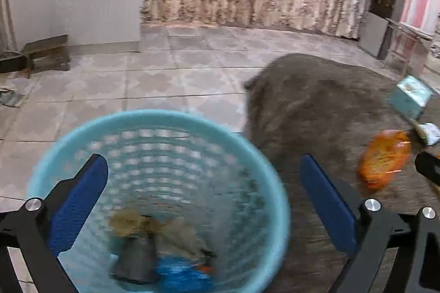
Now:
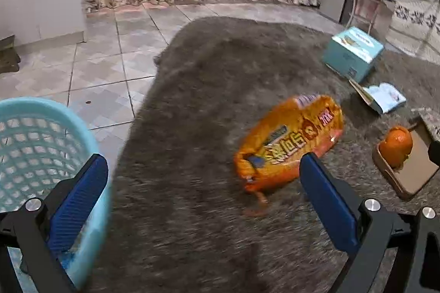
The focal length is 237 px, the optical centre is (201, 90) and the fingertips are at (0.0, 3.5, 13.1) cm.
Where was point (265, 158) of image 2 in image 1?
[369, 170]
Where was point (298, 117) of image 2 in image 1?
[385, 144]
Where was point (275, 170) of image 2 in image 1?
[373, 179]
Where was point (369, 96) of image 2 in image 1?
[423, 132]
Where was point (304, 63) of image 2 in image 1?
[377, 103]
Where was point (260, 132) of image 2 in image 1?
[368, 152]
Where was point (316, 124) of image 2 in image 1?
[394, 150]
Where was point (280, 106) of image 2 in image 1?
[374, 136]
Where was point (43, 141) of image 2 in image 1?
[170, 152]
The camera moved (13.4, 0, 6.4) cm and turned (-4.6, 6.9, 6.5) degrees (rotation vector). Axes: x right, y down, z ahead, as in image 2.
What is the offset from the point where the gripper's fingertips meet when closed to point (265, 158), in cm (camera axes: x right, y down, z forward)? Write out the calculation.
In image 1: (369, 170)
Lens distortion: too large to triangulate
Depth by eye ~ 18.0 cm
Right of the camera ~ 5.2 cm
Down from the camera ~ 5.5 cm
From the fingertips = (right, down, depth) - fingertips = (5.2, 5.5, 18.0) - (0.0, 3.5, 13.1) = (5.2, 2.0, 4.9) cm
Would the fingertips close on that exact spot? no
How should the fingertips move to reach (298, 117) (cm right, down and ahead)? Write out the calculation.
In image 1: (385, 144)
Lens distortion: too large to triangulate
Depth by eye ~ 21.2 cm
Right of the camera ~ 9.4 cm
Down from the camera ~ 2.5 cm
From the fingertips = (right, down, depth) - fingertips = (9.4, 2.5, 21.2) - (0.0, 3.5, 13.1) = (9.4, -1.0, 8.1) cm
Would the fingertips close on that exact spot? no
